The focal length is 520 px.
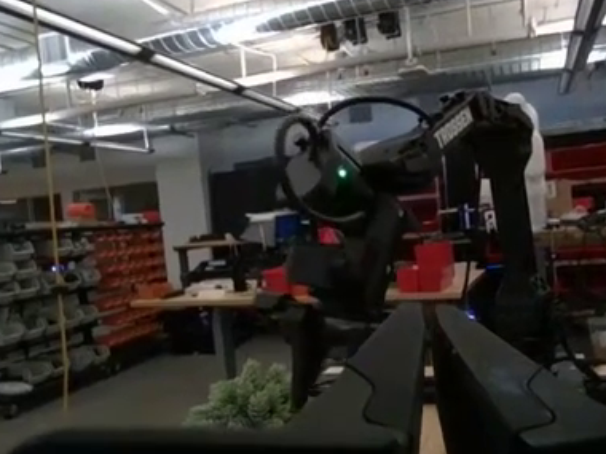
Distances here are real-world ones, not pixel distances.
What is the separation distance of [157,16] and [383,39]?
182.2 centimetres

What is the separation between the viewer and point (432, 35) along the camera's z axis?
4.380m

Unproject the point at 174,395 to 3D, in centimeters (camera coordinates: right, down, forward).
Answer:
(-87.3, 118.0, 374.2)

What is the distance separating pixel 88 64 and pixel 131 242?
1.584m

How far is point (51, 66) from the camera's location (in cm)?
457.9

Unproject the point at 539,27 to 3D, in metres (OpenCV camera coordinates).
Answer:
(2.006, -1.700, 4.152)

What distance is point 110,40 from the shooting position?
4.089m

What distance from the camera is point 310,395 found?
45.4cm

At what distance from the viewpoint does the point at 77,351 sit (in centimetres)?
438.9

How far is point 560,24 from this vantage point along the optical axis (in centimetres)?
410.2

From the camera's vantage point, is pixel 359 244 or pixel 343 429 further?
pixel 359 244

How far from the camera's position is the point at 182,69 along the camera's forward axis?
4574mm

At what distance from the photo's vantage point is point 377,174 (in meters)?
0.480

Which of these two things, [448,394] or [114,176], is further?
[114,176]

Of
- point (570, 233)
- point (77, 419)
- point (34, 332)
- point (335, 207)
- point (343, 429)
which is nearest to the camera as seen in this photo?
point (343, 429)

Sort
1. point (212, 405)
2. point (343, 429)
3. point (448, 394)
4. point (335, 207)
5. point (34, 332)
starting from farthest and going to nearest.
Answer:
1. point (34, 332)
2. point (212, 405)
3. point (335, 207)
4. point (448, 394)
5. point (343, 429)

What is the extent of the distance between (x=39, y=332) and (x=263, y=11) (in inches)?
113.84

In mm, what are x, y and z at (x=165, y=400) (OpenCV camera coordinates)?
(-927, 1198, 3701)

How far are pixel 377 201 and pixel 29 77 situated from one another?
16.111ft

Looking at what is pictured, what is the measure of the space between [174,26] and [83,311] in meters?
2.386

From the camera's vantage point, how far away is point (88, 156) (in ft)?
19.367

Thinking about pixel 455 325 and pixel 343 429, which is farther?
pixel 455 325

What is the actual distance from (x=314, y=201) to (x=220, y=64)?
4.825m
